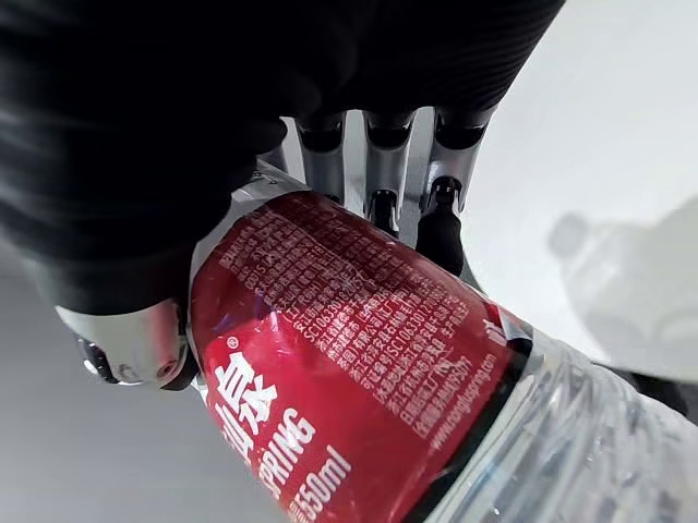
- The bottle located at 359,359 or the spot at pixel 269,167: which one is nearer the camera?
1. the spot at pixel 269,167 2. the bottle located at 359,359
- 2.
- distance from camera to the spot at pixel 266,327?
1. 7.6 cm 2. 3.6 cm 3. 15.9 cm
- 1.
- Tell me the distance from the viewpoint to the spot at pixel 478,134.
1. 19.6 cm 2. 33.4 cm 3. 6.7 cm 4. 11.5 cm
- 4.
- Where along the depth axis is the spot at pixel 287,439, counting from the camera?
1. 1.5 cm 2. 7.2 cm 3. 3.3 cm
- 2.
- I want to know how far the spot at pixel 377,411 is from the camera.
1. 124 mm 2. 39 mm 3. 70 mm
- 3.
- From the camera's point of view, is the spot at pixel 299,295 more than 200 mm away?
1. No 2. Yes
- 1.
